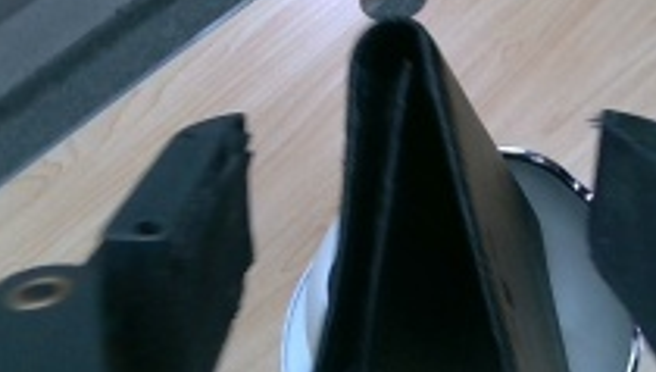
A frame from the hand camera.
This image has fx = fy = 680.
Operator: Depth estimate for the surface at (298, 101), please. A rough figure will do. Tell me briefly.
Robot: Around 45 cm.
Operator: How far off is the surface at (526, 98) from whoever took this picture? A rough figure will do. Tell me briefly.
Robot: Roughly 42 cm from the viewpoint.
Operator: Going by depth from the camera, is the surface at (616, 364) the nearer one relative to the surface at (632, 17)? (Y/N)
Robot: Y
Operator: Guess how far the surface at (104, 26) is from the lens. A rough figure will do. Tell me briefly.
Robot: 142 cm or so.
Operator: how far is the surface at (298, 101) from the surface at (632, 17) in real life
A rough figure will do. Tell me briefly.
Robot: approx 23 cm
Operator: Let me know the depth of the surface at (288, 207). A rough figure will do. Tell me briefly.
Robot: 41 cm.
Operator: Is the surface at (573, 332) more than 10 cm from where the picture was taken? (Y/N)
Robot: Y
